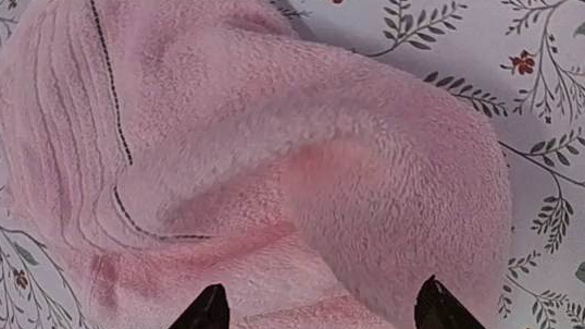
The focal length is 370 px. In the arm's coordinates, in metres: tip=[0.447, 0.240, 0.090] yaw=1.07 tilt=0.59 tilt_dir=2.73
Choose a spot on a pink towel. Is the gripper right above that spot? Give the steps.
Pink towel: at (140, 44)
Where the gripper would land: (329, 264)
Error right in the image ≈ -0.100 m
Error up in the image ≈ 0.103 m
Image right, in the arm's axes = (cos(yaw), sin(yaw)) = (cos(1.07), sin(1.07)) = (0.480, 0.877)
Image up, in the arm's axes = (-sin(yaw), cos(yaw)) = (-0.877, 0.480)
Move = error right * image right + error up * image up = -0.100 * (0.480, 0.877) + 0.103 * (-0.877, 0.480) = (-0.138, -0.038) m
New position = tip + move = (0.447, 0.240) + (-0.138, -0.038) = (0.309, 0.202) m
Length of the move = sqrt((-0.138)^2 + (-0.038)^2) = 0.143 m
Lined up (within 0.02 m)? 0.143 >= 0.02, so no
